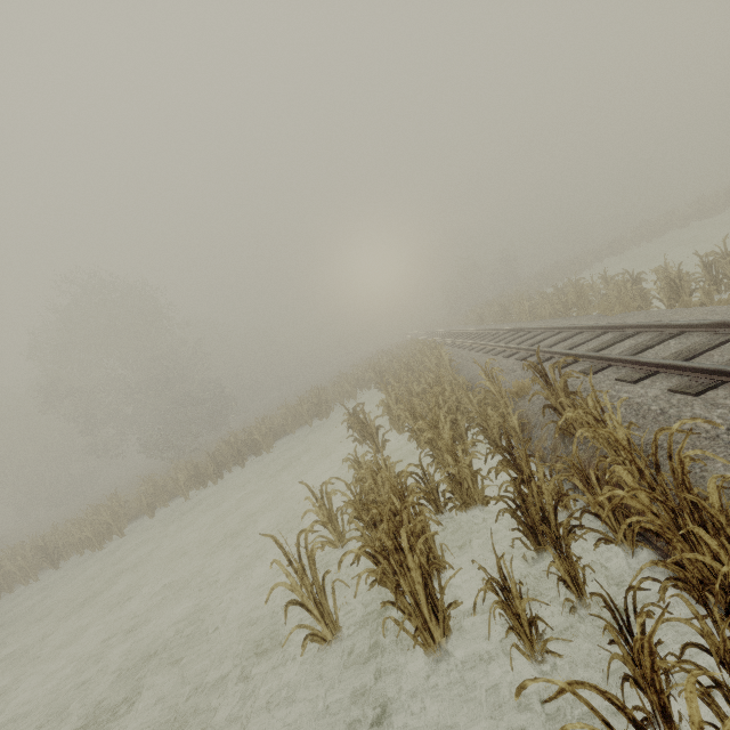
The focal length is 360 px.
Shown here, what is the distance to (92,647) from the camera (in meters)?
8.37

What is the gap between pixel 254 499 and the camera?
13.7 meters

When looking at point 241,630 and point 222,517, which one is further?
point 222,517

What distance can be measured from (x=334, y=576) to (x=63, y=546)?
62.5 feet

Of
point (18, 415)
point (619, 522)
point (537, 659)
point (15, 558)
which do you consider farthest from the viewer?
point (18, 415)

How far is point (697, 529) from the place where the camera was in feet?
8.51

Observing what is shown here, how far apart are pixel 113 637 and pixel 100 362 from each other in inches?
1307

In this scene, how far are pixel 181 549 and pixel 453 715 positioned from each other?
443 inches

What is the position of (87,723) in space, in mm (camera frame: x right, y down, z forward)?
(-4536, 5858, 5961)

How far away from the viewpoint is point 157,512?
752 inches

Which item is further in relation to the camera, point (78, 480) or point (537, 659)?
point (78, 480)

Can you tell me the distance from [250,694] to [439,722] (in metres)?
2.88

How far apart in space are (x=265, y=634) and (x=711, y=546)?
20.6 feet

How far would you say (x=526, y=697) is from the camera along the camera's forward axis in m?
3.50

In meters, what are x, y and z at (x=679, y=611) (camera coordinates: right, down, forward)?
(2.96, 2.33, 3.44)

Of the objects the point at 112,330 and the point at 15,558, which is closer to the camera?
the point at 15,558

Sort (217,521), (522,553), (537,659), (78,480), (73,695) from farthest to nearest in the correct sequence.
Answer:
(78,480) > (217,521) > (73,695) > (522,553) > (537,659)

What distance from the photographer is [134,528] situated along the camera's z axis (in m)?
18.1

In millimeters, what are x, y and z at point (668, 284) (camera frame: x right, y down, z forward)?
(8933, -2363, 10727)

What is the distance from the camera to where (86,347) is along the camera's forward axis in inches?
1245
